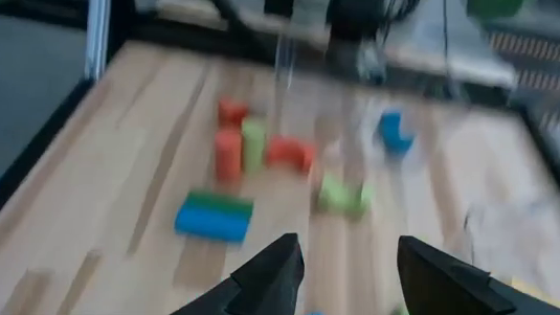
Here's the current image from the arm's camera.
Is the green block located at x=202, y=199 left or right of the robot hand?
left
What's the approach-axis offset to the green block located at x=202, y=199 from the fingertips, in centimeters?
26.0
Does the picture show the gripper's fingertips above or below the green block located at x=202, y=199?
below
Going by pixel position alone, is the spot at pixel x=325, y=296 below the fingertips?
yes
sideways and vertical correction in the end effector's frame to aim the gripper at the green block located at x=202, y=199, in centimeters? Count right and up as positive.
-14.5, -8.9
